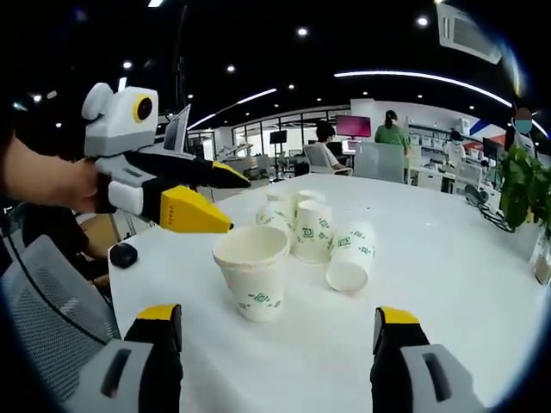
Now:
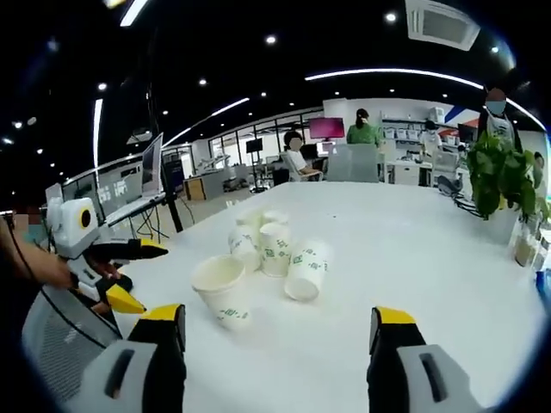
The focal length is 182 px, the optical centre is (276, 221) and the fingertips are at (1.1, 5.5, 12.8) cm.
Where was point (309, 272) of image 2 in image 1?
[359, 256]
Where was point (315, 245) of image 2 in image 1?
[364, 228]
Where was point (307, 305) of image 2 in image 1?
[351, 297]
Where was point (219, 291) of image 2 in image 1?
[254, 267]
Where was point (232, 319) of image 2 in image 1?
[261, 307]
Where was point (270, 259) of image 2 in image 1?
[308, 240]
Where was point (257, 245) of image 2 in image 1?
[291, 224]
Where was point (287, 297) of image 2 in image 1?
[326, 286]
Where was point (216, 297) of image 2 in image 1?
[246, 276]
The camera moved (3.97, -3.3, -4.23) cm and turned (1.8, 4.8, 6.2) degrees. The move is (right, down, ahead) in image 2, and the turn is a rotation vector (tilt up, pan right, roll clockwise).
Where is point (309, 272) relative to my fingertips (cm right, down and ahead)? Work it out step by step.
In image 1: (359, 256)
Lens distortion: too large to triangulate
Depth: about 24.3 cm
Right of the camera: about 4.6 cm
Down from the camera: about 7.1 cm
From the fingertips = (right, down, depth) - fingertips = (4.6, 7.1, 24.3) - (1.1, 5.5, 12.8) = (3.5, 1.6, 11.5) cm
Would closing now pinch that exact spot? no
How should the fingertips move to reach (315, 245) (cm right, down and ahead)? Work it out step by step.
In image 1: (364, 228)
Lens distortion: too large to triangulate
Depth: about 28.2 cm
Right of the camera: about 6.2 cm
Down from the camera: about 3.8 cm
From the fingertips = (right, down, depth) - fingertips = (6.2, 3.8, 28.2) - (1.1, 5.5, 12.8) = (5.1, -1.7, 15.4) cm
Would closing now pinch that exact spot? no
